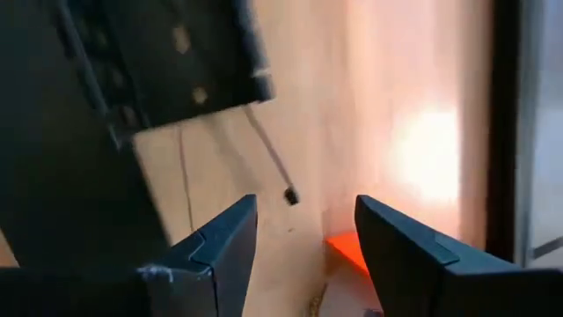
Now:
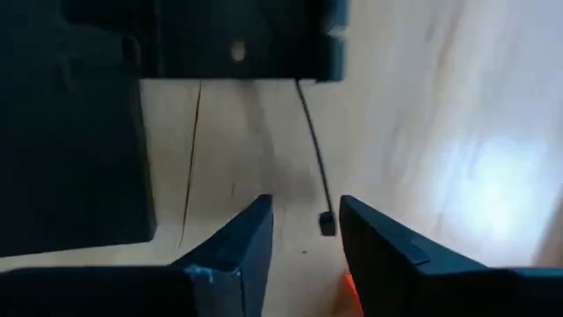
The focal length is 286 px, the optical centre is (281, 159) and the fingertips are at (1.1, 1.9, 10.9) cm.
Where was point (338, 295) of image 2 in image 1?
[326, 257]
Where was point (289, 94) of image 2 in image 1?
[242, 115]
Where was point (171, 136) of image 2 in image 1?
[164, 163]
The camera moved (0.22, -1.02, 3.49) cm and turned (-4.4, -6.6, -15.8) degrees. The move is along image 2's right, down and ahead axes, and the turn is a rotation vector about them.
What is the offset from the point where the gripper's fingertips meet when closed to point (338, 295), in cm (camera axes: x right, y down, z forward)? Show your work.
Match in image 1: (326, 257)
Lens distortion: small
Without the rotation = (326, 257) rotated by (4.4, 6.6, 15.8) degrees = (333, 248)
Parallax in y = 248 - 295 = -47 px
Pixels from centre = 248 - 159 = 89 px
Depth = (focal length * move down - pixels from centre * move ahead) / parallax = (286 * (-1.02) - 89 * 3.49) / (-47) = (-291.72 - 310.61) / (-47) = -602.33 / (-47) = 12.8 cm
Right of the camera = (x - centre x) * depth / focal length = (338 - 281) * 12.8 / 286 = 2.6 cm
Down from the camera = (y - centre y) * depth / focal length = (295 - 159) * 12.8 / 286 = 6.1 cm
Offset = (right, down, depth) - fingertips = (2.6, 6.1, 12.8) - (1.1, 1.9, 10.9) = (1.5, 4.2, 1.9) cm
Is that point where the fingertips would close? no
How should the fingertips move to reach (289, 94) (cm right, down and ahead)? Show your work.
Match in image 1: (242, 115)
Lens distortion: small
Without the rotation = (242, 115) rotated by (4.4, 6.6, 15.8) degrees = (291, 88)
Parallax in y = 88 - 94 = -6 px, too small to triangulate
Depth ~ 10.0 cm
Right of the camera = (x - centre x) * depth / focal length = (289 - 281) * 10.0 / 286 = 0.3 cm
Down from the camera = (y - centre y) * depth / focal length = (94 - 159) * 10.0 / 286 = -2.3 cm
Offset = (right, down, depth) - fingertips = (0.3, -2.3, 10.0) - (1.1, 1.9, 10.9) = (-0.8, -4.2, -0.9) cm
Is that point where the fingertips would close? no
